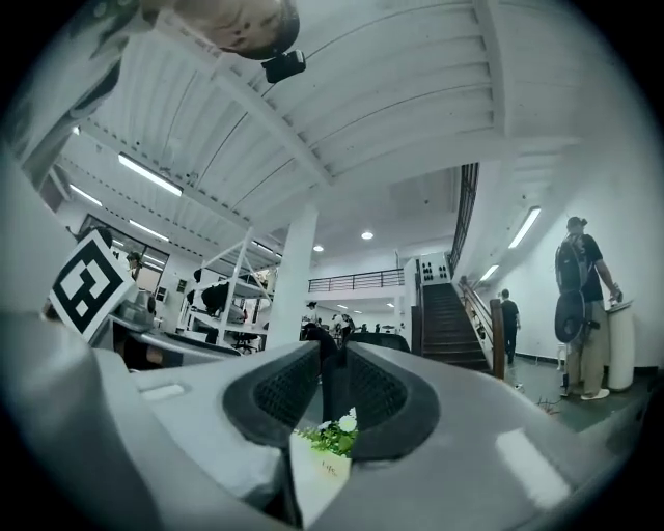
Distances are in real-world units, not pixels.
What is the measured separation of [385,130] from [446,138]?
2.116 feet

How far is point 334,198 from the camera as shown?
71.54 inches

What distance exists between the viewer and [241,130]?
122.8 centimetres

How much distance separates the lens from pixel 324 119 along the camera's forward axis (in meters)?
1.178

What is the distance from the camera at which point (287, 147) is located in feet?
4.310

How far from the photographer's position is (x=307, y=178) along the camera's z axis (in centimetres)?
188.3

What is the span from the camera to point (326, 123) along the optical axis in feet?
3.990

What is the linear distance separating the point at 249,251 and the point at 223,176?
1.278 meters

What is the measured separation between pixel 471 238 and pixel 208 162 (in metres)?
4.800

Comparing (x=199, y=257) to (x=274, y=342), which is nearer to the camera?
(x=274, y=342)

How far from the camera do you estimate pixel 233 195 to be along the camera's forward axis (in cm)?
216.9

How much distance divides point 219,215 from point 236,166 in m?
1.063

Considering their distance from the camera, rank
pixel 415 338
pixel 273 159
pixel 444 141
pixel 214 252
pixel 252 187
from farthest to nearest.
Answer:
pixel 214 252 → pixel 415 338 → pixel 252 187 → pixel 273 159 → pixel 444 141

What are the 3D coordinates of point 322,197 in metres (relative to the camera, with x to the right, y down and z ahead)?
(-0.121, -0.858, 1.862)

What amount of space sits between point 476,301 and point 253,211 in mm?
4991

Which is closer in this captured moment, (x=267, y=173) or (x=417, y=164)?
(x=417, y=164)

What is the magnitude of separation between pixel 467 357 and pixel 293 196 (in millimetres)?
4157

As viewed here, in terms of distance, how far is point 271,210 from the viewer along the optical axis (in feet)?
8.166

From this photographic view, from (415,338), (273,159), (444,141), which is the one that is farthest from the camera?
(415,338)

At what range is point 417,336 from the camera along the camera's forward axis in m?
2.329

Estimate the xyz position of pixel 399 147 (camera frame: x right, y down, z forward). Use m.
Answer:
(0.723, -1.261, 1.360)

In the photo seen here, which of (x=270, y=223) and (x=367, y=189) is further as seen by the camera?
(x=270, y=223)

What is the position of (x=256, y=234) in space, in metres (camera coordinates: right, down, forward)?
(-1.378, -0.577, 2.693)
